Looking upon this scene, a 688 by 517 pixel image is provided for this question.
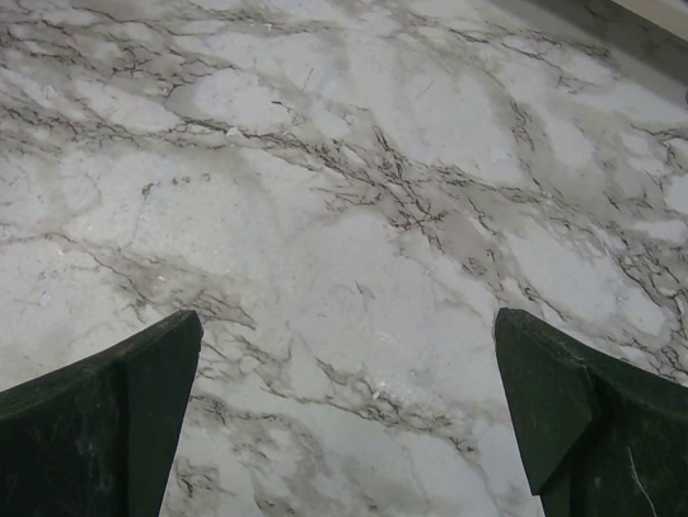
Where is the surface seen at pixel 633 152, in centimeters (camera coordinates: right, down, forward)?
(20.7, -7.6, 34.5)

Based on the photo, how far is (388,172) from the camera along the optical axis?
32.8 cm

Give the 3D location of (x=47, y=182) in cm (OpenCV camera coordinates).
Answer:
(-18.1, -4.6, 31.3)

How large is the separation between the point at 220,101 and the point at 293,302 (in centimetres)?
14.7

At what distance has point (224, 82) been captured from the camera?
344mm

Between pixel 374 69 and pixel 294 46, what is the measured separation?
0.06 metres

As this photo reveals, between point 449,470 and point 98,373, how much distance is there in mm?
223

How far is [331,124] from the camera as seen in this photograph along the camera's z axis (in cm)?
33.8

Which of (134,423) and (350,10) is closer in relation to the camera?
(134,423)

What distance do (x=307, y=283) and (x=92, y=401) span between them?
21.0 cm

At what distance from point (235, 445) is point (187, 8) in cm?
29.9

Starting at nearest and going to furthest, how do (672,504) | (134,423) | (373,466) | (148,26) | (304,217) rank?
(672,504) < (134,423) < (373,466) < (304,217) < (148,26)

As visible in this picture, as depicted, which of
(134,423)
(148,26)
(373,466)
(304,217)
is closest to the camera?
(134,423)

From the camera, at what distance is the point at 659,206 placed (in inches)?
13.05

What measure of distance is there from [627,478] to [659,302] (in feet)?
0.93

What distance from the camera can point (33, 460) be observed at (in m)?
0.08

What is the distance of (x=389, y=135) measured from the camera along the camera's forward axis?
1.107 feet

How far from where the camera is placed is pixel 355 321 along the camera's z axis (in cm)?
29.5

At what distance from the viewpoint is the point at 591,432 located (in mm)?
85

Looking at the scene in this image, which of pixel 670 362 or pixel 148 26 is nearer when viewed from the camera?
pixel 670 362

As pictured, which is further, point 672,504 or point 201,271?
point 201,271

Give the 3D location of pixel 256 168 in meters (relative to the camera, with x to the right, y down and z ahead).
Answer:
(-0.056, -0.057, 0.324)

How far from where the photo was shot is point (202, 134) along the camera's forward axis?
1.082 ft
